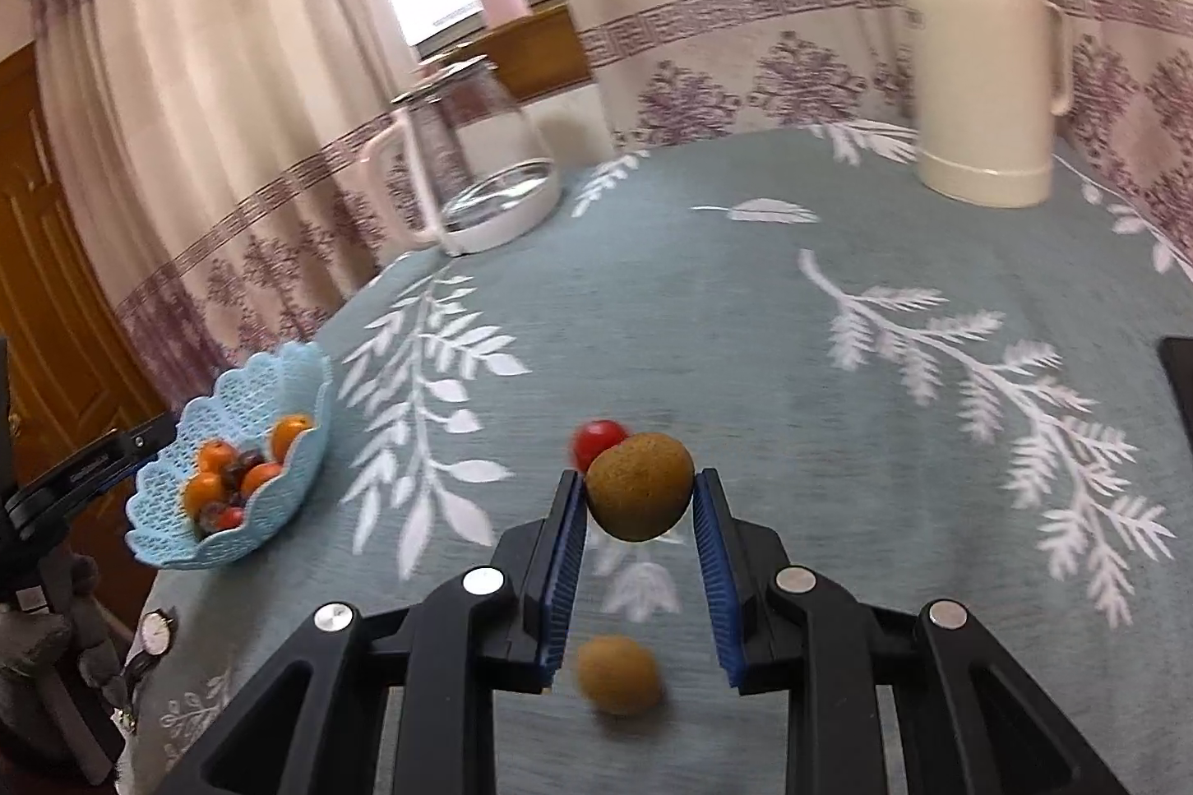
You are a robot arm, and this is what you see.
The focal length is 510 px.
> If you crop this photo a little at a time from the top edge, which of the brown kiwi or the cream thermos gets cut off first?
the cream thermos
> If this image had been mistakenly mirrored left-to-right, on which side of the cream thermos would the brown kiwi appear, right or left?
right
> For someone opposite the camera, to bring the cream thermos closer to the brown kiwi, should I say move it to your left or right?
right
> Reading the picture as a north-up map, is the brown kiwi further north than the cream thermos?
no
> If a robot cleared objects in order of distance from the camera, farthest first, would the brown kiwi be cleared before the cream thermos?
no
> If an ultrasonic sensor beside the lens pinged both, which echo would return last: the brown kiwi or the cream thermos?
the cream thermos
